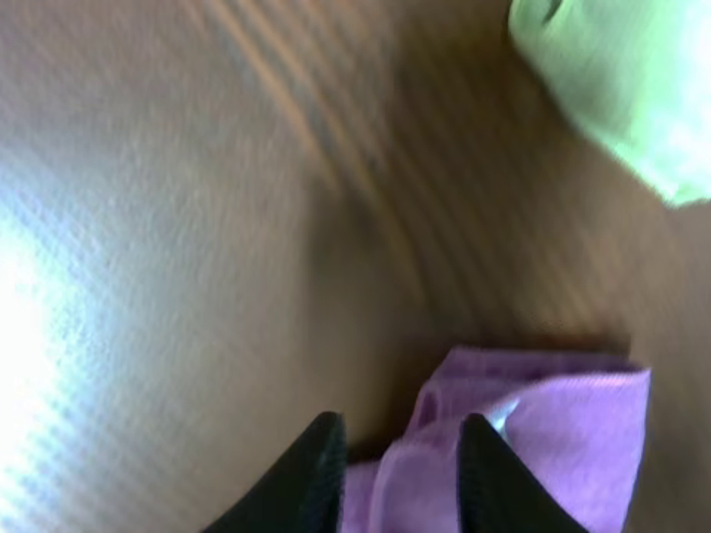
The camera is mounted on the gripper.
### What's the 3D distance the surface at <12, 498> to the surface at <305, 505>?
0.169 m.

### How far away does the surface at <305, 505> sit from the point where this was shot?
0.065 m.

### Identify whichever of the surface at <222, 131> and the surface at <519, 57> lies farther from the camera.
The surface at <519, 57>.

### Range to the surface at <285, 233>?
0.193 m.

### How far does the camera sit from the surface at <227, 424>?
0.199 m.

### How far is the surface at <12, 498> from me, looking through this camera?
0.180 m.

### what's the real distance the surface at <295, 184> to the surface at <285, 233>
0.020 m.

### Depth to the surface at <295, 184>, please.
0.191 m.

